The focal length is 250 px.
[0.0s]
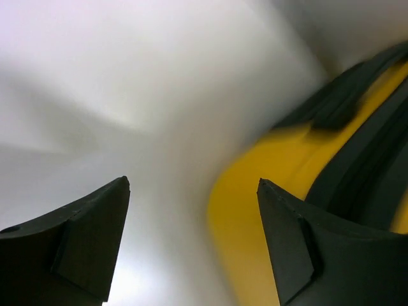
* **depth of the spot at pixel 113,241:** 12.0 centimeters.
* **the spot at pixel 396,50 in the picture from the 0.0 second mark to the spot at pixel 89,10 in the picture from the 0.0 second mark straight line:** 28.8 centimeters.
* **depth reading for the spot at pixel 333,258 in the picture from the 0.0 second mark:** 6.5 centimeters.
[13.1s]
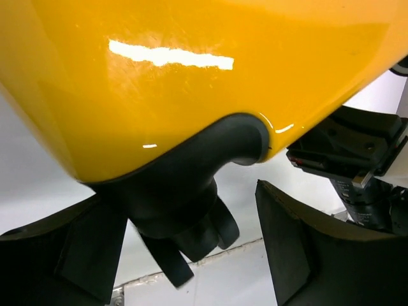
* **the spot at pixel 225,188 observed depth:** 41.5 centimeters.
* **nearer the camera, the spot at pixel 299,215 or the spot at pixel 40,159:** The spot at pixel 299,215.
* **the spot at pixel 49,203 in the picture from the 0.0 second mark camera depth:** 15.5 centimeters.
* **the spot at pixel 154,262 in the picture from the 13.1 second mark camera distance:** 38.1 centimeters.
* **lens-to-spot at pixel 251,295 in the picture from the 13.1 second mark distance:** 54.6 centimeters.
